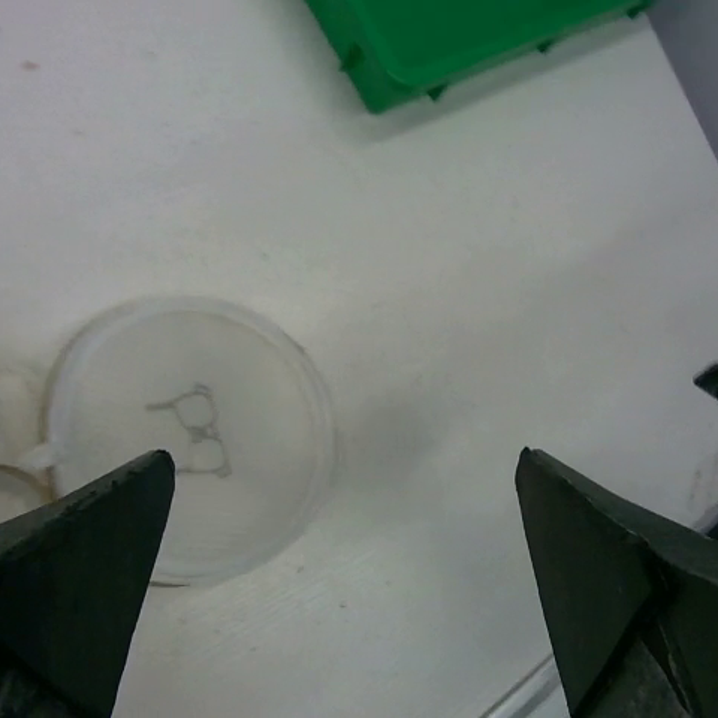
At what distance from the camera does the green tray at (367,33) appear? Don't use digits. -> three hundred fifty-nine millimetres
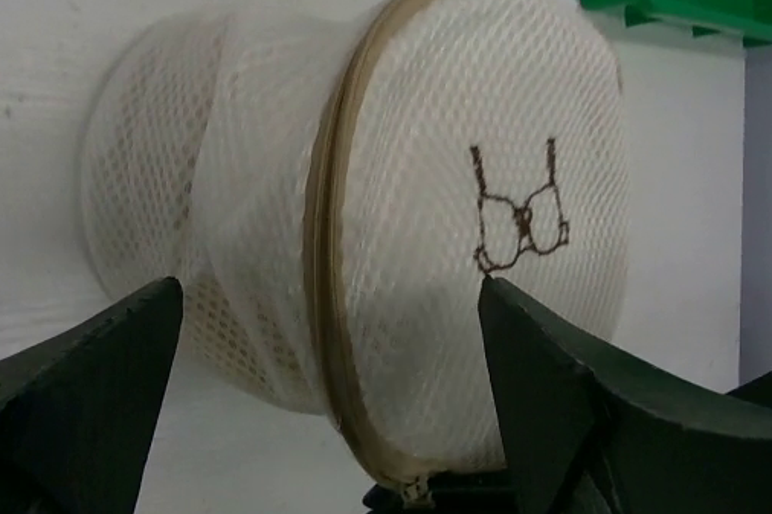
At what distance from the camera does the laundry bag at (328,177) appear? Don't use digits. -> one hundred thirty-nine millimetres
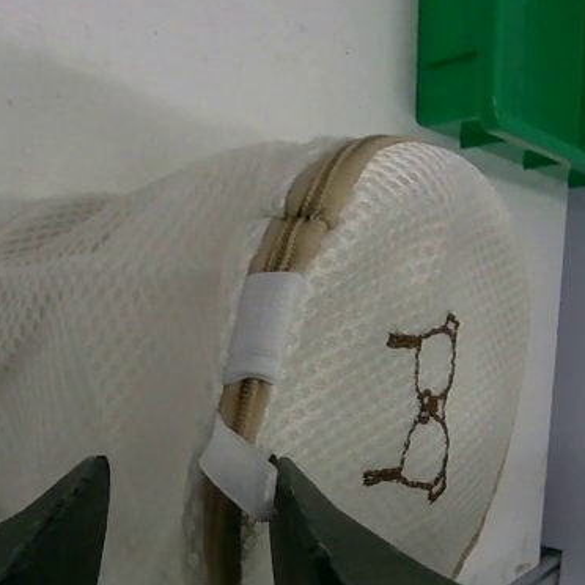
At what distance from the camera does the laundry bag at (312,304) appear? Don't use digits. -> one hundred thirty-two millimetres
